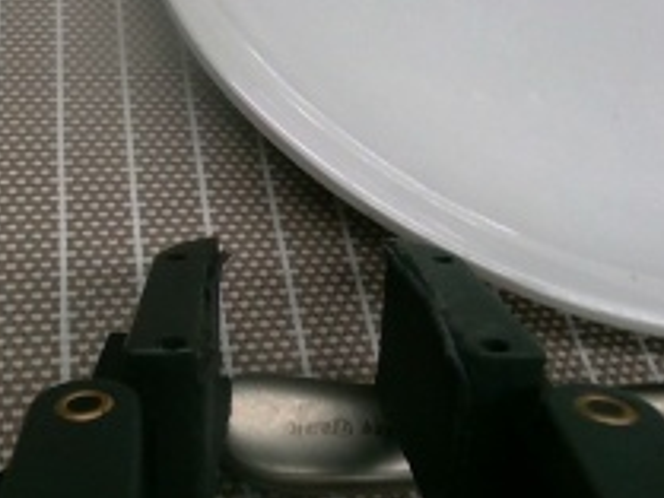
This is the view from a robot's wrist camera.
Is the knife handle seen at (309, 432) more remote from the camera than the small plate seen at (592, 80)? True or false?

False

